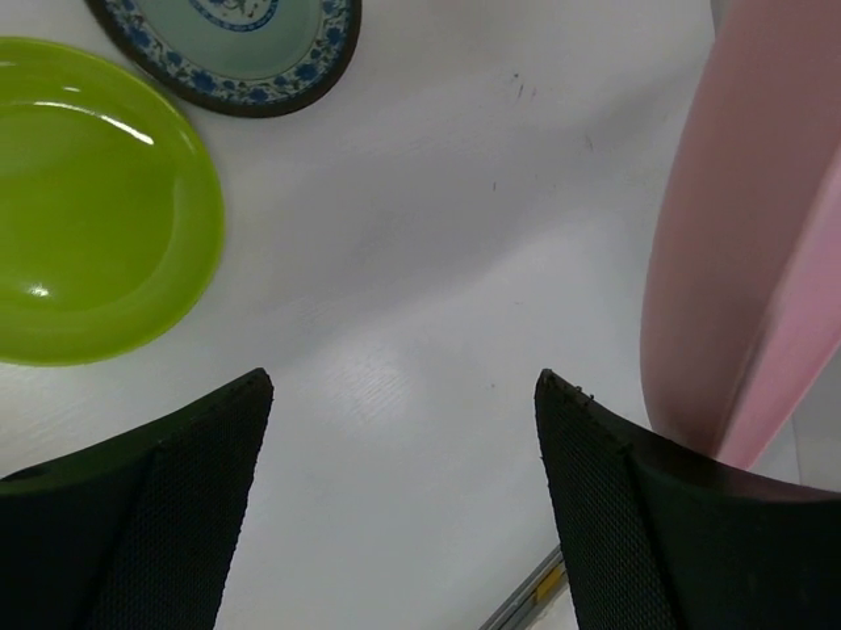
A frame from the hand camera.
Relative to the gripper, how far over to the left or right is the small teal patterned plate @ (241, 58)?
0.097 m to the left
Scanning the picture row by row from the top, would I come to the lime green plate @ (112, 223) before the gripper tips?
yes
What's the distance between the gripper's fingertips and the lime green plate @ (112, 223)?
around 0.202 m
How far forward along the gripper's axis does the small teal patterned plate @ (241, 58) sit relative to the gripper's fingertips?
around 0.215 m
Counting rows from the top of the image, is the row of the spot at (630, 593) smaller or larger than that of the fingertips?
larger
